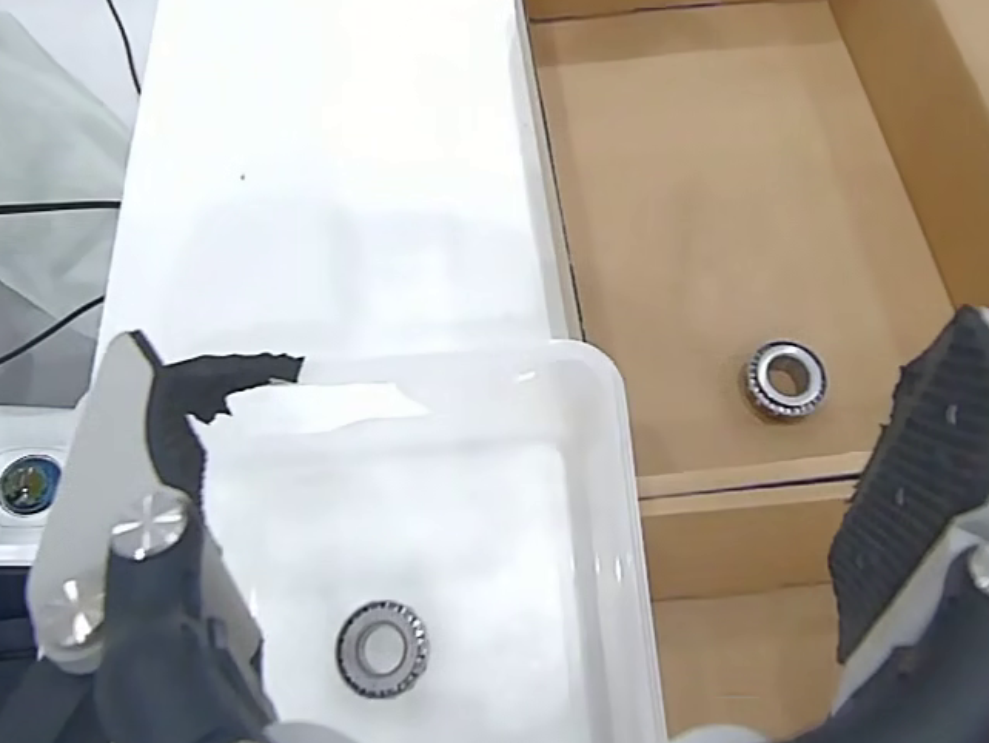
### Any idea how wide the bearing at (381, 649) is?
0.04 meters

